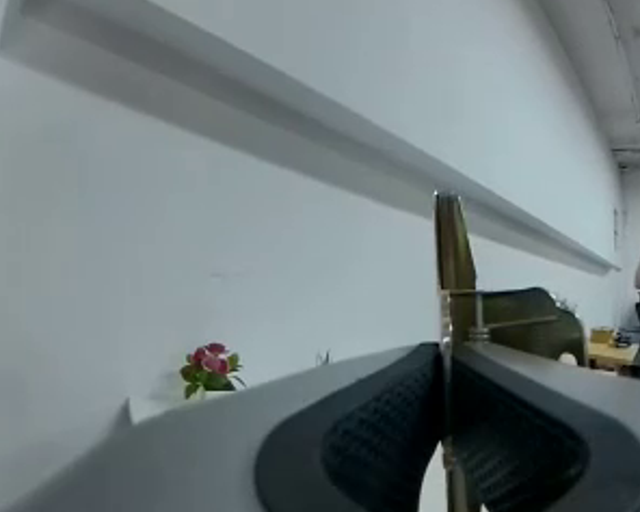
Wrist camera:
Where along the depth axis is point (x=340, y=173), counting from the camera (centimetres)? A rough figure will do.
93 centimetres

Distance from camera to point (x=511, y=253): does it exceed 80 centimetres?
yep

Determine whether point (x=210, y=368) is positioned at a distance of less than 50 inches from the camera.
yep

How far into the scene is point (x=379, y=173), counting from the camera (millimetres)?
1012 millimetres

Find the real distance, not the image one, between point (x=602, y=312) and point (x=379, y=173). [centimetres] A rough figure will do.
370 centimetres

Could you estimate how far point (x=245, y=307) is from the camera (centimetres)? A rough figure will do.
83 centimetres

